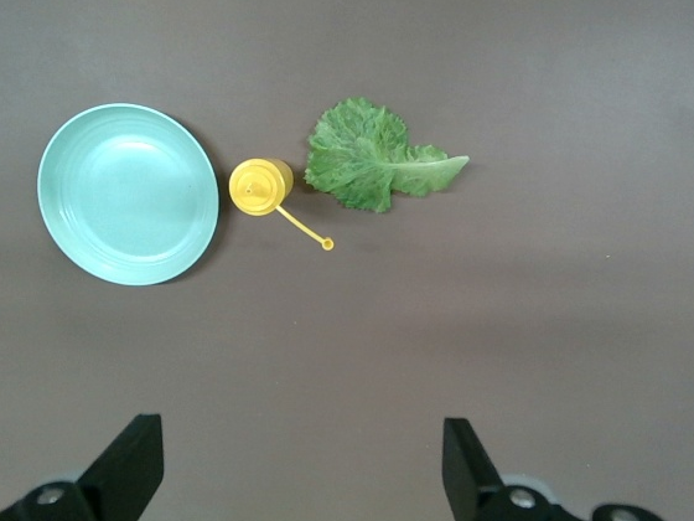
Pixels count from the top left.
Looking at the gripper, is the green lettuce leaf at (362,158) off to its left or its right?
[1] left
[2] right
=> 2
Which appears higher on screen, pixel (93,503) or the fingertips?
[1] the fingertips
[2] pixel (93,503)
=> 1
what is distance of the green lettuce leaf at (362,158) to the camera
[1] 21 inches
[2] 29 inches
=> 1
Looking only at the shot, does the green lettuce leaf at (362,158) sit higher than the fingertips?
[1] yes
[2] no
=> 1
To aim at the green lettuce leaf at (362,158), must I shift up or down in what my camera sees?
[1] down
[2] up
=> 2
